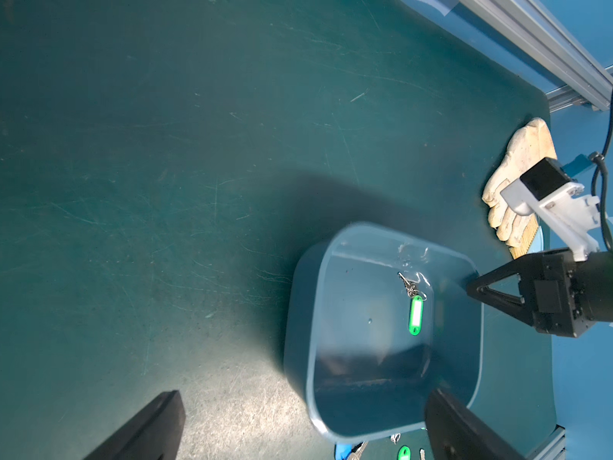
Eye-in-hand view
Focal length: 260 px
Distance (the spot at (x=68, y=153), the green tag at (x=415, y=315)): 37.4 cm
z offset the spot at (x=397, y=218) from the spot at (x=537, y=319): 8.9 cm
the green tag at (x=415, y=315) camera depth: 33.1 cm
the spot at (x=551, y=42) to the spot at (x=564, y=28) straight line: 3.8 cm
